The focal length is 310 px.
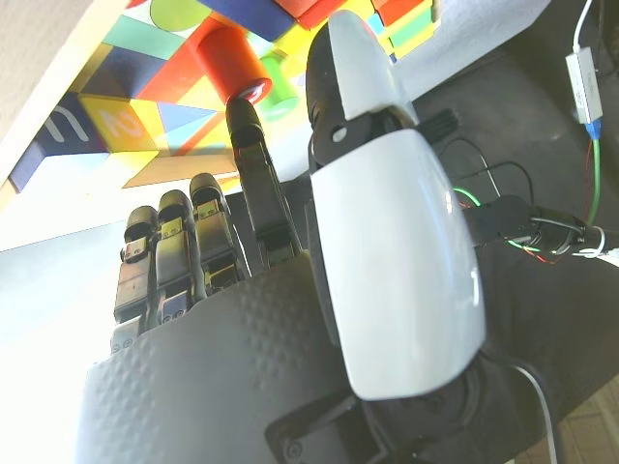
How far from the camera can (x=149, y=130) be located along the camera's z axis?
0.577 feet

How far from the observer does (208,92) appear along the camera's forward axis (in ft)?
0.58
